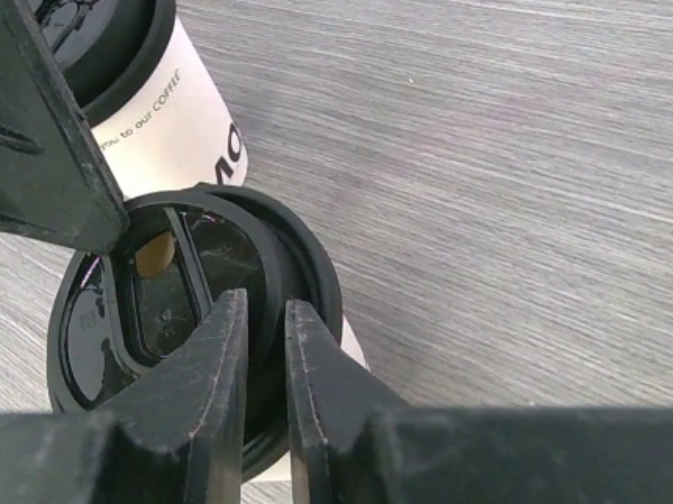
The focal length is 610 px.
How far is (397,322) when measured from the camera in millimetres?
267

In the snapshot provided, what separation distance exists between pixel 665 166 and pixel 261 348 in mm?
200

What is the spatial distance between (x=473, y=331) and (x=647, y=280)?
2.66 inches

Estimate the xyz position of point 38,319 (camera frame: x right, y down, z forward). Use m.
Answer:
(-0.166, 0.037, 0.325)

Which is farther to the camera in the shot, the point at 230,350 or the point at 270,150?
the point at 270,150

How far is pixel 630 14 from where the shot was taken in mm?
296

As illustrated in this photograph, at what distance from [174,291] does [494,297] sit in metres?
0.147

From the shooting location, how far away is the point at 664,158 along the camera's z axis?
0.864ft

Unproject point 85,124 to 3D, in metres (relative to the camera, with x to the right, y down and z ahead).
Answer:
(-0.062, -0.032, 0.146)

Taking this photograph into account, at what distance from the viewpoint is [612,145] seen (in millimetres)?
272

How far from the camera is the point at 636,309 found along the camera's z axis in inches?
9.55

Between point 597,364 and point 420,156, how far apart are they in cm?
12.0

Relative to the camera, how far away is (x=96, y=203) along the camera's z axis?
155 mm

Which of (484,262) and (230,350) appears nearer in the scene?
(230,350)

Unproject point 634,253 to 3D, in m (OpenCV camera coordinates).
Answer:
(0.116, 0.001, 0.251)

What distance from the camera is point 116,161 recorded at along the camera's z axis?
252 mm

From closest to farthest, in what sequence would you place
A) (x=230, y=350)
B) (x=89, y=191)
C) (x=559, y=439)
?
(x=559, y=439)
(x=230, y=350)
(x=89, y=191)

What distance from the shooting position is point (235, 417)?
0.361 feet

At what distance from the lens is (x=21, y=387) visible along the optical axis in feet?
1.015

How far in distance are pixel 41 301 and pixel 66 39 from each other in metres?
0.168

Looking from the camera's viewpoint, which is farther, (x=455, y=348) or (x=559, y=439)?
(x=455, y=348)

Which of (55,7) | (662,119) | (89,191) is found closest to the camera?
(89,191)

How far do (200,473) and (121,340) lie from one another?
0.096 metres
